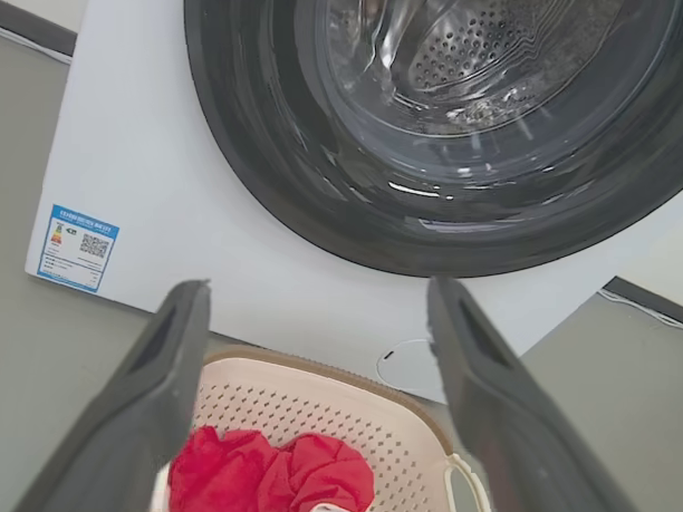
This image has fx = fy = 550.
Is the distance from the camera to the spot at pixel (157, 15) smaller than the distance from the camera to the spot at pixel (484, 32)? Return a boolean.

true

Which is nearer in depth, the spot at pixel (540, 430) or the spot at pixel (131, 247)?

the spot at pixel (540, 430)

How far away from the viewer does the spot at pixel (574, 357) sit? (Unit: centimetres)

105.1 cm

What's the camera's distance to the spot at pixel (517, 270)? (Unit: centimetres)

59.1 cm

